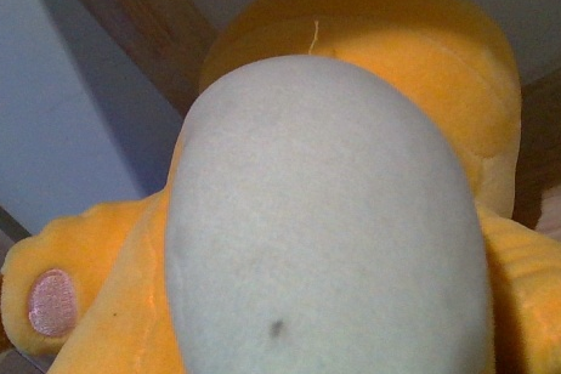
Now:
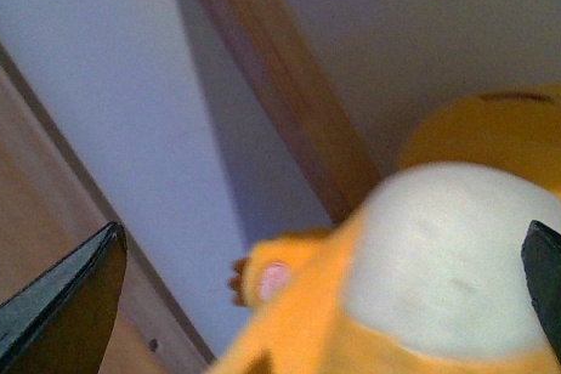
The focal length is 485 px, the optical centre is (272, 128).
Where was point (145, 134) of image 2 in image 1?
[5, 97]
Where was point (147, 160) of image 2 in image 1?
[16, 129]
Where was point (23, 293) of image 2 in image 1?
on the gripper
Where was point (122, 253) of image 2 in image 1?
on the gripper
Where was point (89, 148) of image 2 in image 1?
out of view
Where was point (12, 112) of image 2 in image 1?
out of view
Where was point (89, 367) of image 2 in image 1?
on the gripper
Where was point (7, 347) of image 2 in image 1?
on the gripper
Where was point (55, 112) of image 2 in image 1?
out of view
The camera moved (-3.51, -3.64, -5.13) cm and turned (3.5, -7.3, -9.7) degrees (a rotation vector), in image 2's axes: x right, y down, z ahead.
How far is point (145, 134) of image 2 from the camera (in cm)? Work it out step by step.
Same point in image 1: (5, 97)
Lens distortion: small
With the camera's turn undone = (5, 97) rotated by (-3.5, 7.3, 9.7) degrees = (87, 91)
Parallax in x = 87 - 145 = -58 px
Pixels from centre = 87 - 272 = -185 px
Depth = (focal length × move right - pixels from centre × move ahead) / parallax = (485 × (-3.51) - (-185) × (-5.13)) / (-58) = (-1702.35 - 949.05) / (-58) = -2651.4 / (-58) = 45.7 cm
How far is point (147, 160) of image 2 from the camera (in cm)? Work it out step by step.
Same point in image 1: (16, 129)
Lens distortion: small
With the camera's turn undone = (16, 129) rotated by (-3.5, 7.3, 9.7) degrees = (91, 122)
Parallax in x = 91 - 147 = -56 px
Pixels from centre = 91 - 272 = -181 px
Depth = (focal length × move right - pixels from centre × move ahead) / parallax = (485 × (-3.51) - (-181) × (-5.13)) / (-56) = (-1702.35 - 928.53) / (-56) = -2630.88 / (-56) = 47.0 cm
